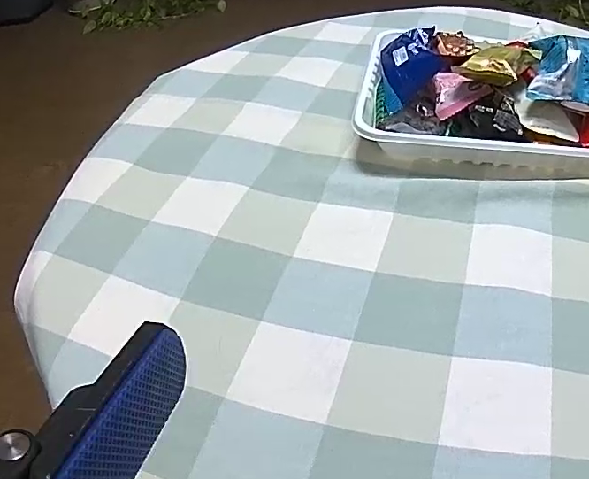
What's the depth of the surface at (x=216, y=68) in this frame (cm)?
53.9 centimetres
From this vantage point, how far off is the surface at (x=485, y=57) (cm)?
38.4 centimetres
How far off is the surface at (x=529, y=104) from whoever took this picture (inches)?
15.4 inches
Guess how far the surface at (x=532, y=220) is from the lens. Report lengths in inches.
13.2 inches
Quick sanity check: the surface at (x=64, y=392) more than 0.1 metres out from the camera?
Yes
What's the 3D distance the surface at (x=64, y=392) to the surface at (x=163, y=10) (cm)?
193.7 centimetres
